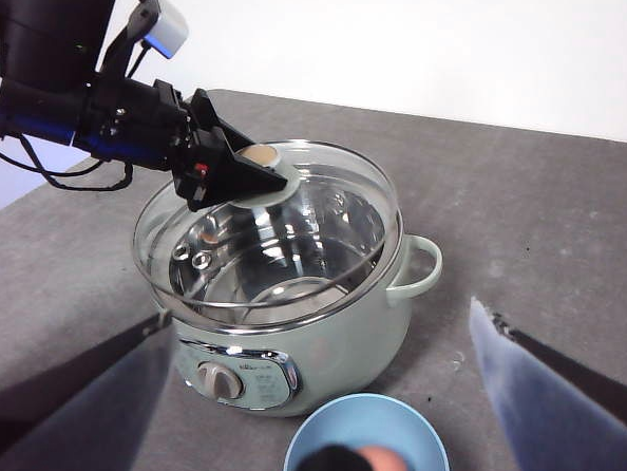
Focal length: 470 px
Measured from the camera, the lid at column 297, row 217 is 52.0 centimeters away.
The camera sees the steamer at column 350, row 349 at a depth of 38.7 centimeters.
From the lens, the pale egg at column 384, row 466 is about 38.3 centimeters away.
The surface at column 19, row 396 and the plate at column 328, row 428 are 34.0 centimeters apart.
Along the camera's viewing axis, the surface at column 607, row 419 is 7.8 centimeters out.
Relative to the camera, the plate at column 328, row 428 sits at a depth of 39.2 centimeters.
